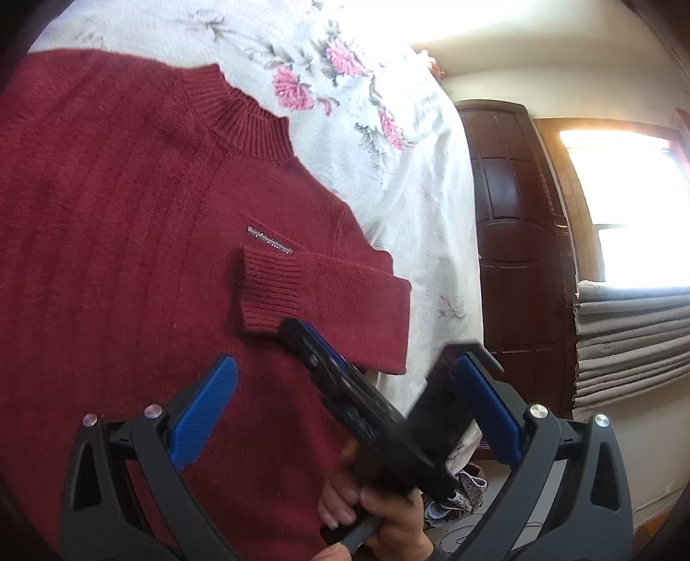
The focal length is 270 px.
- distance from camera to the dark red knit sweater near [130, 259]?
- 12.8 cm.
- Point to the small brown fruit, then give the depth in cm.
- Not in frame.
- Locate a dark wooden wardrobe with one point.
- [518, 259]
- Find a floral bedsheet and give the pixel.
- [345, 86]
